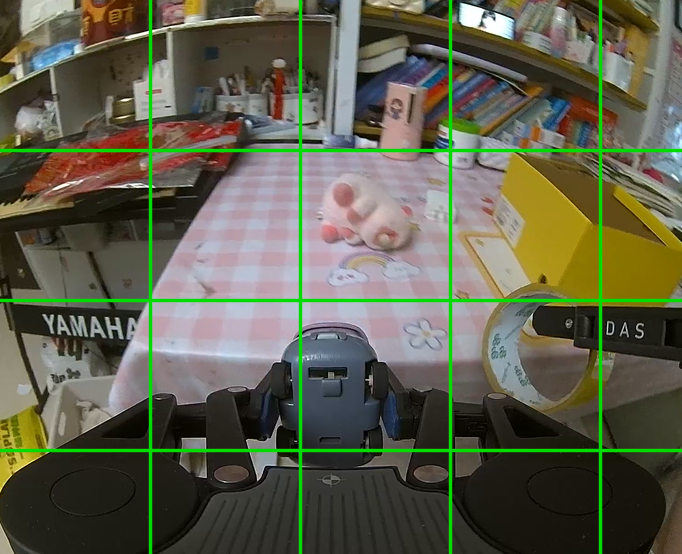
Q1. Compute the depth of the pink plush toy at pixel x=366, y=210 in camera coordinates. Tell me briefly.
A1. Looks like 37.6 cm.

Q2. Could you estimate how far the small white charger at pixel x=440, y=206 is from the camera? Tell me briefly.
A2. 47.9 cm from the camera.

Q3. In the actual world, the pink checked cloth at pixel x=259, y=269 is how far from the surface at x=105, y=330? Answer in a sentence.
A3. I get 74.9 cm.

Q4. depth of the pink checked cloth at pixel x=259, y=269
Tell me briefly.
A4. Roughly 36.6 cm from the viewpoint.

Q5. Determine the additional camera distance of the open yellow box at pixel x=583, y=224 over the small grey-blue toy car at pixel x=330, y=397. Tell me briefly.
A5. Approximately 16.8 cm.

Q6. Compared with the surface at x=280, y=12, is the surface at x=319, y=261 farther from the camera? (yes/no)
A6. No.

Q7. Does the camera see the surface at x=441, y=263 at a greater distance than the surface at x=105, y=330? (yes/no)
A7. No.

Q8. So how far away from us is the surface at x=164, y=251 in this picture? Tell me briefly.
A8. Somewhere near 99.0 cm.

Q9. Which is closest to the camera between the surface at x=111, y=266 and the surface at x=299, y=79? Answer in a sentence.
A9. The surface at x=299, y=79 is closer.

